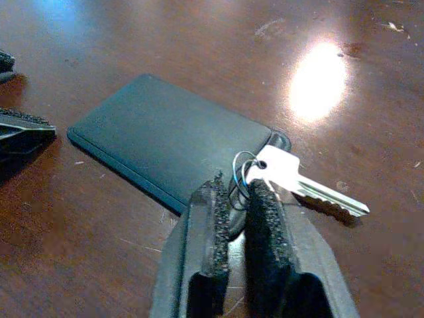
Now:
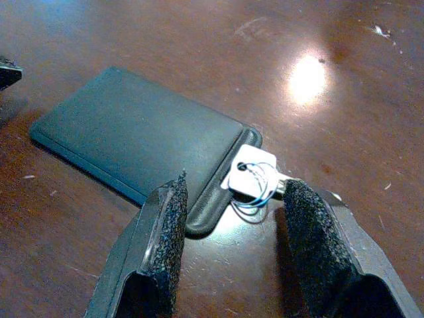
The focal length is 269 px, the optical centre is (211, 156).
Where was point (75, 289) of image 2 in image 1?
[130, 258]
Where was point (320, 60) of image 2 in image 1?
[338, 54]
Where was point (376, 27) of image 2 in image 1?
[389, 23]
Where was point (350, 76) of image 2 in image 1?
[369, 67]
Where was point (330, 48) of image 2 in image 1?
[347, 43]
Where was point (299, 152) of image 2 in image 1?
[328, 135]
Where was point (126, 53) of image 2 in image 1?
[155, 54]
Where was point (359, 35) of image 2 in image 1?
[373, 31]
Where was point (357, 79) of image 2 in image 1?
[376, 70]
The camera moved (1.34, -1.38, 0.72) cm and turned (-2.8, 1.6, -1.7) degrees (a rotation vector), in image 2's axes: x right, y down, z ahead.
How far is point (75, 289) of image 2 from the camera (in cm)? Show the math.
In image 1: (130, 258)
Lens distortion: small
Corrected for the turn = (130, 258) rotated by (2.8, -1.6, 1.7) degrees = (120, 242)
Parallax in y = 242 − 289 = -47 px
Pixels from centre = 242 − 156 = 86 px
Depth = (focal length × move down − pixels from centre × move ahead) ÷ parallax = (269 × (-1.38) − 86 × 0.72) ÷ (-47) = (-371.22 − 61.92) ÷ (-47) = -433.14 ÷ (-47) = 9.2 cm
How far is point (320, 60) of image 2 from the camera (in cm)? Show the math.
In image 1: (338, 54)
Lens distortion: small
Corrected for the turn = (338, 54) rotated by (2.8, -1.6, 1.7) degrees = (334, 44)
Parallax in y = 44 − 60 = -16 px
Pixels from centre = 44 − 156 = -112 px
Depth = (focal length × move down − pixels from centre × move ahead) ÷ parallax = (269 × (-1.38) − (-112) × 0.72) ÷ (-16) = (-371.22 − (-80.64)) ÷ (-16) = -290.58 ÷ (-16) = 18.2 cm
